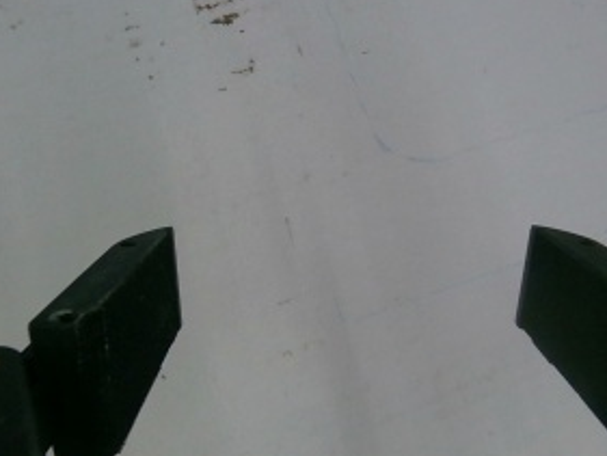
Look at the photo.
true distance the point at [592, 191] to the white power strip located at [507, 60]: white power strip not found
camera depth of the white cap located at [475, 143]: not visible
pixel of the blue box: can't see any blue box
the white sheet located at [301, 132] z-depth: 0.270 m
